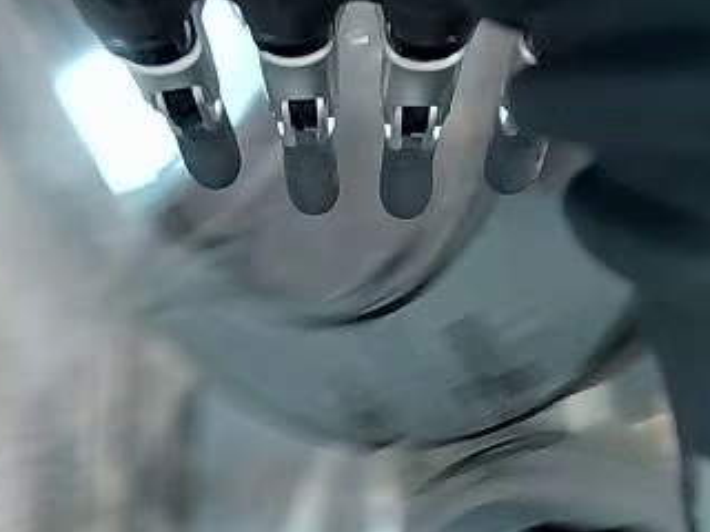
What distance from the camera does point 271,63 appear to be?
5.10 inches

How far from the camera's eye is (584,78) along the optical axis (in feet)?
0.210

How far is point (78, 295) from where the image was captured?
2.071 feet

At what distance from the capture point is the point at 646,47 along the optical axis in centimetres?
5.8

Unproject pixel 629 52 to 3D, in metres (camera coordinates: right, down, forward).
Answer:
(0.023, -0.018, 0.059)

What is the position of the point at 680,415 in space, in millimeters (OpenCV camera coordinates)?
(37, 17, 77)

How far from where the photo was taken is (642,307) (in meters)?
0.073

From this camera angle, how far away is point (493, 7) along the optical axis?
7.0 cm

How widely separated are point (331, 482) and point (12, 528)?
303 mm

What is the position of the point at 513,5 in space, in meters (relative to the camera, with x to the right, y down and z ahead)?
(0.015, -0.025, 0.067)

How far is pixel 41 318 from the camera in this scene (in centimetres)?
61.0

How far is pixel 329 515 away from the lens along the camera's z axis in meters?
0.418

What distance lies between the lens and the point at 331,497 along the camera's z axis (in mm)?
417
